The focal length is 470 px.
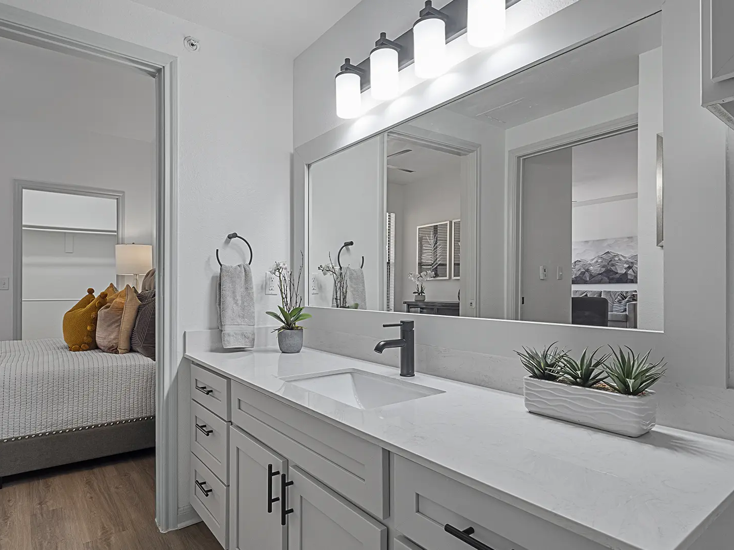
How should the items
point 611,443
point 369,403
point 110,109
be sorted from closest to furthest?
point 611,443 → point 369,403 → point 110,109

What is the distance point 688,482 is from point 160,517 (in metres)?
2.10

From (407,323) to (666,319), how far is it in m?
0.78

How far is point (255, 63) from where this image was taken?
8.05 ft

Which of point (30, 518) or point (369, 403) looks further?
point (30, 518)

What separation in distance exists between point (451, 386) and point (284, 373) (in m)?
0.61

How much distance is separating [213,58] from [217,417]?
5.65 ft

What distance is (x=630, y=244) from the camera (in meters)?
1.25

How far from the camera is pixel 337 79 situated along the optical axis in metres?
2.08

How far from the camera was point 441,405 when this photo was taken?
1.29m

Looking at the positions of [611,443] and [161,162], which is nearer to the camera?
[611,443]

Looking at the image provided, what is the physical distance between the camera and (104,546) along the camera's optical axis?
6.39ft

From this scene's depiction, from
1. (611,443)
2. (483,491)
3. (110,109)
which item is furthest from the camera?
(110,109)

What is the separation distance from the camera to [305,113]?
249cm

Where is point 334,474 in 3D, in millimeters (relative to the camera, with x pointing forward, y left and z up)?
(1165, 83, -496)

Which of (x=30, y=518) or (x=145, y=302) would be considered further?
(x=145, y=302)

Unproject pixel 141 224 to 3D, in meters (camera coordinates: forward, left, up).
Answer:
(4.88, 2.44, 0.55)

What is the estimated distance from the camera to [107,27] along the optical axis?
1995 millimetres

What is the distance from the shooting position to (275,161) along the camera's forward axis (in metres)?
2.53

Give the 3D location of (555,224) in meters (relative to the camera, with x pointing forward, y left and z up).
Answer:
(1.41, -0.53, 0.15)

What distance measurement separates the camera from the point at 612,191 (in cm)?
130

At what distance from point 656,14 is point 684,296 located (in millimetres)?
672

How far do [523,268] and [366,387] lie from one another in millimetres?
707
